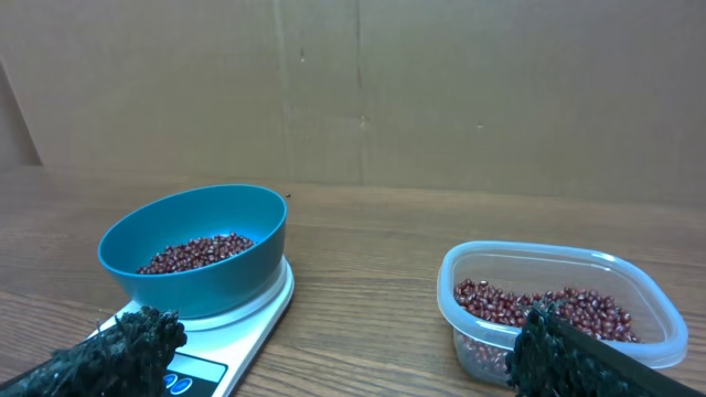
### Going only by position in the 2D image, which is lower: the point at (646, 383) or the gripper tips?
The point at (646, 383) is lower in the 2D image.

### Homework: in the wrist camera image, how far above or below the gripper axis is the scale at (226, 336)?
Move 16.9 centimeters down.

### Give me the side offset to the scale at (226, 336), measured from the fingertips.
Just about 10.9 centimeters left.

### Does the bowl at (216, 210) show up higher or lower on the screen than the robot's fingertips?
The bowl at (216, 210) is higher in the frame.

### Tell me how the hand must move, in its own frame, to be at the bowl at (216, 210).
Move the gripper 15.7 centimeters left, 11.4 centimeters down and 29.7 centimeters forward.

